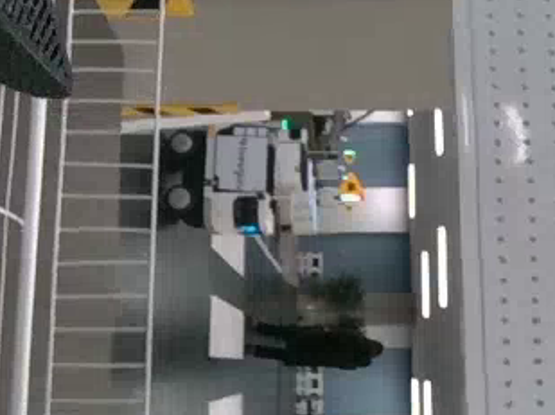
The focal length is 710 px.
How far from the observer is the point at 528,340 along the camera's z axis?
52.8 cm

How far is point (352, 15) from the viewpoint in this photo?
1822 mm

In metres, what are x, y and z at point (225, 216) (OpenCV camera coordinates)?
(-0.333, 0.064, 4.724)

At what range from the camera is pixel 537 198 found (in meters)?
0.554

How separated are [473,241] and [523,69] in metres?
0.155

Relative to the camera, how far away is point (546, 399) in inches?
20.34

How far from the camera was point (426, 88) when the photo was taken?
2.243 meters

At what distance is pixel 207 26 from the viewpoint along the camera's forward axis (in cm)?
191.7

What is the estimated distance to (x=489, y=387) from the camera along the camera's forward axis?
52.1cm

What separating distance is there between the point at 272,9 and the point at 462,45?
4.221 ft

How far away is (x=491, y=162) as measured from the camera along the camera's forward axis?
0.563 metres

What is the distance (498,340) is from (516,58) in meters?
0.236

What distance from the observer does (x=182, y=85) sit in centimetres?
232.4

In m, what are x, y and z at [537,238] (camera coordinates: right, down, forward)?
(0.207, 0.024, 0.546)

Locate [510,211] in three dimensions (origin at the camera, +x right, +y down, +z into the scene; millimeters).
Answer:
(186, 3, 552)

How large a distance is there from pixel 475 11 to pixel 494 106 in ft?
0.281
